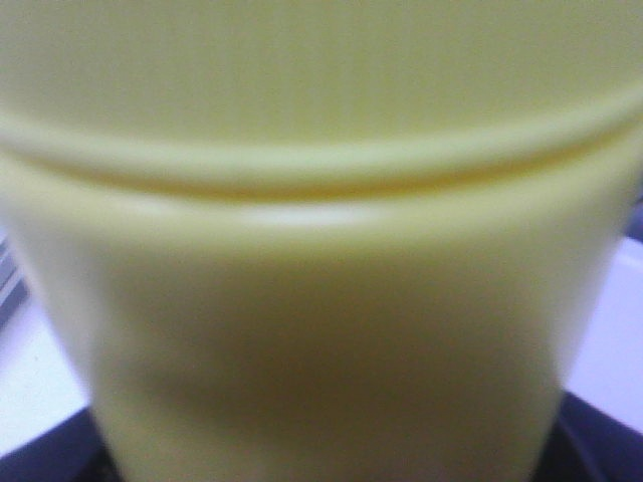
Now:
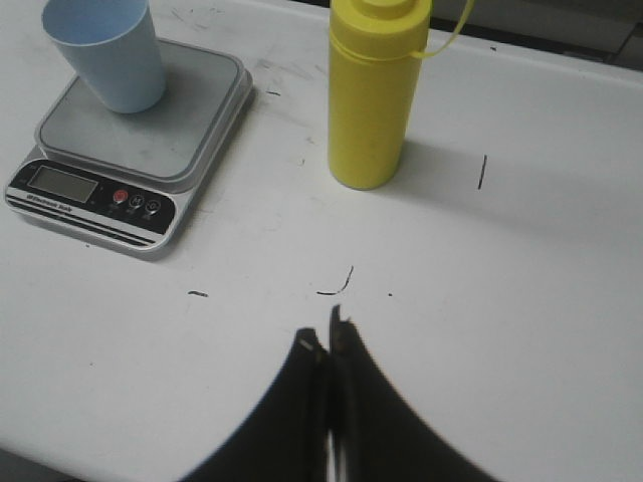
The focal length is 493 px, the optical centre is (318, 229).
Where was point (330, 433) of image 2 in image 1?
on the gripper
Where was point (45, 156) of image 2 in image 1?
out of view
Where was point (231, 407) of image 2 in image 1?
out of view
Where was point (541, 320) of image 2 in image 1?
out of view
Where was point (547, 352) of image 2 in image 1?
out of view
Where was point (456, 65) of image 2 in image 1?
hidden
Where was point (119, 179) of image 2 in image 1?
out of view
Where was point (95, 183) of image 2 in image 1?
out of view
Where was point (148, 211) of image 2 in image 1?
out of view
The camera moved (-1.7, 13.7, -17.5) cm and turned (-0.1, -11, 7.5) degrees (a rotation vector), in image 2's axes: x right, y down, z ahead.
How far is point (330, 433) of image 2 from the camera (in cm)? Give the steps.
Same point in image 1: it moves with the camera, so can't triangulate
Depth by eye ≈ 9.8 cm
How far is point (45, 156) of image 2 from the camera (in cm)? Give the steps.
Same point in image 1: out of view, so can't triangulate
Depth by eye ≈ 41.7 cm
